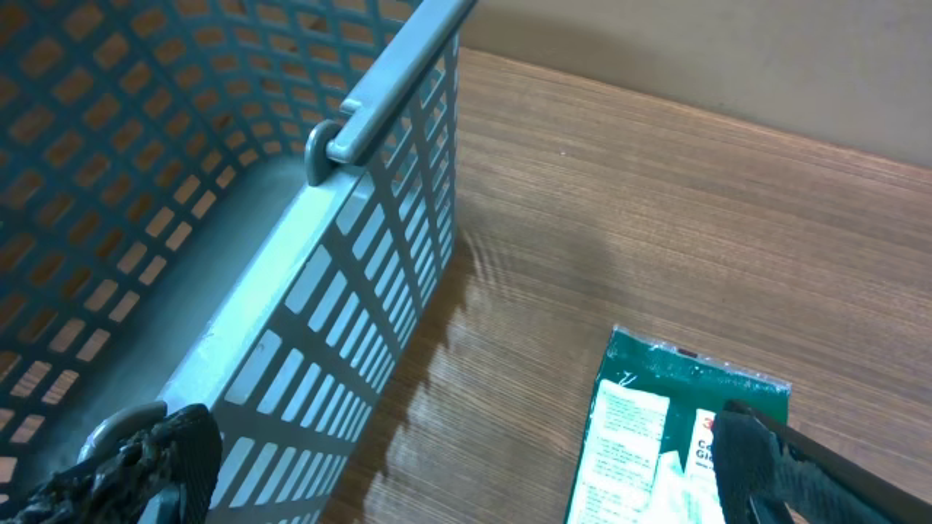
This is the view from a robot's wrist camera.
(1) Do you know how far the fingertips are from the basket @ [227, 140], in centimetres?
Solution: approx 43.5 cm
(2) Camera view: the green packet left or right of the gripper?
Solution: Right, judging by the image.
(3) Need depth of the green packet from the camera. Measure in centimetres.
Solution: Its depth is about 35.9 cm.
